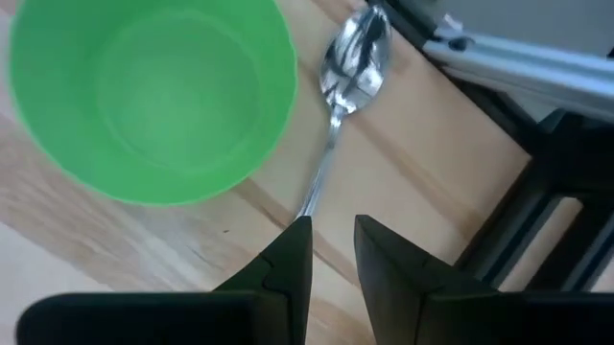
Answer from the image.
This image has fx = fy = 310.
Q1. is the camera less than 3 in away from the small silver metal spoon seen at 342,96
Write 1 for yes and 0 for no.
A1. 0

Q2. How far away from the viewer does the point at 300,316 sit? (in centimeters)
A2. Roughly 7.0 cm

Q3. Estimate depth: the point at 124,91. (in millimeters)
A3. Roughly 171 mm

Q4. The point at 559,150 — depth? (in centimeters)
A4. Roughly 19.1 cm

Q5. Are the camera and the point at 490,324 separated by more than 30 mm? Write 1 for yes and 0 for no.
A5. 1

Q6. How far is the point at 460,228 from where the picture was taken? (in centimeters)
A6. Roughly 20.8 cm

